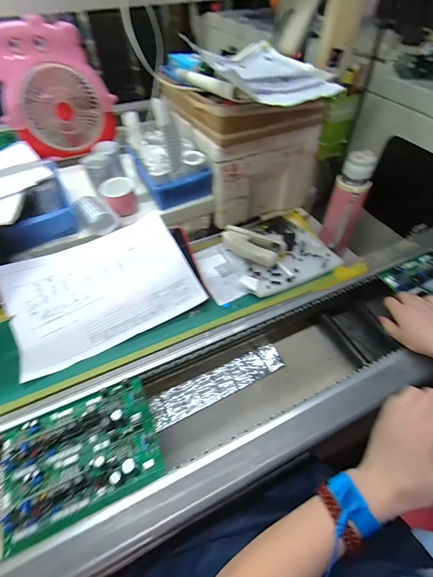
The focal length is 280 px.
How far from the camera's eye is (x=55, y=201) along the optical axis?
1.778ft

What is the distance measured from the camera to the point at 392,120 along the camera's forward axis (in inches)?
24.75

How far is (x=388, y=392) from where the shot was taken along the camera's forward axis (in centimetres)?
38.9

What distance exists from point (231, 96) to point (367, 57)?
33.1cm

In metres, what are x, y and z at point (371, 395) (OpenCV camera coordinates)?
(0.212, 0.147, 0.386)

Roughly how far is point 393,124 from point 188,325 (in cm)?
64.0

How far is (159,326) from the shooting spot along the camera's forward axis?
1.503 feet

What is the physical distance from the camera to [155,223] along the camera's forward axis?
53.2cm

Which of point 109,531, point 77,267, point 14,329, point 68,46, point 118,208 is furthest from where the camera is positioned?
point 68,46

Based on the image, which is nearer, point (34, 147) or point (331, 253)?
point (331, 253)

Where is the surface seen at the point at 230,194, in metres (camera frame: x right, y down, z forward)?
(0.030, -0.204, 0.613)

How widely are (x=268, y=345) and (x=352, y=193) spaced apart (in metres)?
0.349

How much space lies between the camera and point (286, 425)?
1.173 ft

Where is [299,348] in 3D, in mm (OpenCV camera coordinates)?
(166, 120, 562)

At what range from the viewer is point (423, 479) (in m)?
0.255

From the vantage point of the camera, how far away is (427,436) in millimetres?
261

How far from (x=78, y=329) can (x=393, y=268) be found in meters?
0.574

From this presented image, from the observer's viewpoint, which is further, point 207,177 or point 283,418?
point 207,177

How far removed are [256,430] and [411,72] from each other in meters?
0.747

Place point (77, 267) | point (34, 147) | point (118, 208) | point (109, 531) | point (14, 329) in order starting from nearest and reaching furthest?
point (109, 531) < point (14, 329) < point (77, 267) < point (118, 208) < point (34, 147)

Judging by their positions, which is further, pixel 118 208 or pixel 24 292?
pixel 118 208

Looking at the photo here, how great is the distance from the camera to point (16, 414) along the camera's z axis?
0.371 metres

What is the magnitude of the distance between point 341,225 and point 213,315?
35.6 centimetres
